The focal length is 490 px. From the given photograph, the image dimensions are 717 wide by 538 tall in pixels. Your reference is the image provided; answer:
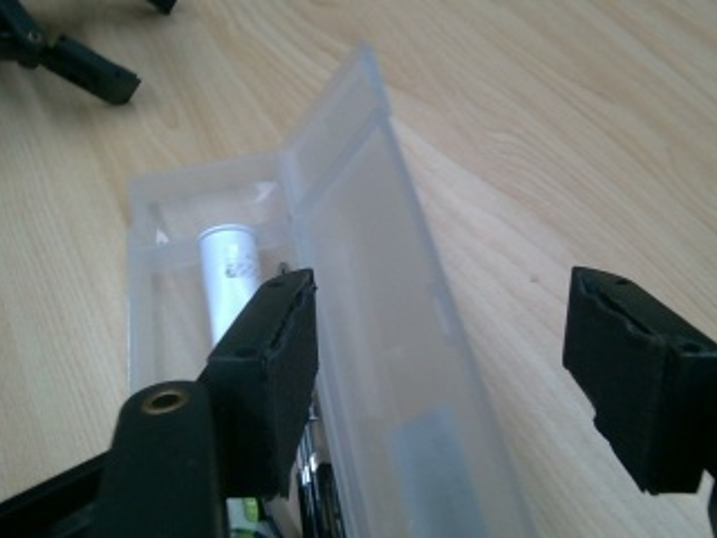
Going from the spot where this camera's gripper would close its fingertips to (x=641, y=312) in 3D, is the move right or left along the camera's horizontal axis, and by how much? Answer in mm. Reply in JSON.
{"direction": "right", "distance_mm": 29}

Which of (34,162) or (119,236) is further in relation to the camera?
(34,162)

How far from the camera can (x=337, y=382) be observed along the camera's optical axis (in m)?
0.207

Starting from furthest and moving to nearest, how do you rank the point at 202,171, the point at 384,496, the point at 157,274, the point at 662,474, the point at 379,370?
the point at 202,171
the point at 157,274
the point at 379,370
the point at 384,496
the point at 662,474

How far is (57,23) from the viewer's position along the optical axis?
325 mm

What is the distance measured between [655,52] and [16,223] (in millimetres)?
380

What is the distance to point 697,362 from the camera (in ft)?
0.211

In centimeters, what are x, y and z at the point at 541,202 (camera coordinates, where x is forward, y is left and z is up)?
(24.5, -9.5, 3.4)

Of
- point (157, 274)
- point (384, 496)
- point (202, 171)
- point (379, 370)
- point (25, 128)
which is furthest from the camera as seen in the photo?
point (25, 128)

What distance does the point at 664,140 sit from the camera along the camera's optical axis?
0.263 meters

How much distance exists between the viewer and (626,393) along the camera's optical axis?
0.077 m

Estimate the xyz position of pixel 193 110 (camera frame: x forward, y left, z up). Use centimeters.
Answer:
(28.7, 9.3, 9.0)

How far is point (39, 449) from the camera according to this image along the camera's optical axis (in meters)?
0.200

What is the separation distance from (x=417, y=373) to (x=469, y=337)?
0.029 metres

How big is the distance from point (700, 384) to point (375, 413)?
0.480ft

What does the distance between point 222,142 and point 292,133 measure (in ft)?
0.127

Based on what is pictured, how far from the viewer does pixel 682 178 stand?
0.250m

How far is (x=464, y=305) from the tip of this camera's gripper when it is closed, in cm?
11.4

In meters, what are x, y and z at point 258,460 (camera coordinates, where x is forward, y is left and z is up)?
(0.074, 0.015, -0.028)

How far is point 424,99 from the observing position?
28.4cm

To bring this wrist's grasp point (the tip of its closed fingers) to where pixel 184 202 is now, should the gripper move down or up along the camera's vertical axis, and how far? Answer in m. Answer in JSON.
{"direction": "up", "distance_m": 0.040}

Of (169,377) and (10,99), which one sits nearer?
(169,377)

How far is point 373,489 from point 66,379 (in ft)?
0.443

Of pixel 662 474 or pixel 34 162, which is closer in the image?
pixel 662 474

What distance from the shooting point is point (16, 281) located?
0.774ft

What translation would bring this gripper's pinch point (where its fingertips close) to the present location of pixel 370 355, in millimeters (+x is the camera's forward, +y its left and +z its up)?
(100, 13, -31)

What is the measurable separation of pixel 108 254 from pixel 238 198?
0.215ft
